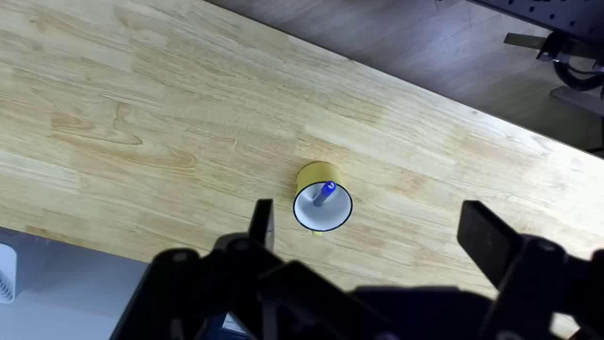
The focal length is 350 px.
Input: What depth would a depth sensor at the camera report for the spot at pixel [493, 59] (cm)? Round it. Format: JSON
Output: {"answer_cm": 140}
Input: What depth would a depth sensor at the camera report for the spot at pixel [390, 47] (cm)? Round it. Format: JSON
Output: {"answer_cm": 137}
Input: What depth would a depth sensor at the camera report for the spot at pixel [138, 103] (cm)? Round it. Format: JSON
Output: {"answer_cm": 56}
Input: What depth would a depth sensor at the camera report for the spot at pixel [450, 234] (cm)? Round it. Format: JSON
Output: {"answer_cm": 70}
